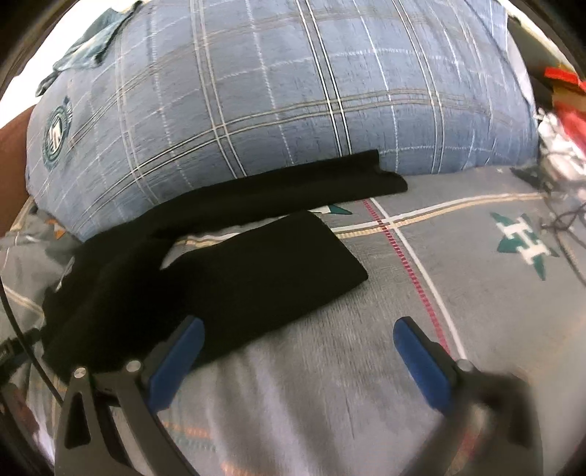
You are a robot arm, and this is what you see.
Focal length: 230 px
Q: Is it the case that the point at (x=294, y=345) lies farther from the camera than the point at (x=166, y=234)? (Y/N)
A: N
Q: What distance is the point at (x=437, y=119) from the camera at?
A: about 247 mm
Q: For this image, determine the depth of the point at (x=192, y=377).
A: about 126 mm
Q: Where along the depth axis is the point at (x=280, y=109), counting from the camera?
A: about 253 mm
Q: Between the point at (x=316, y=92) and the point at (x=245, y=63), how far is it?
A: about 108 mm
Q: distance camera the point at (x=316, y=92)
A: about 242 mm
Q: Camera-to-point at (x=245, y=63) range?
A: about 219 mm
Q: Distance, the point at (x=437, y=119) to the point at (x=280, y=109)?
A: about 232 mm
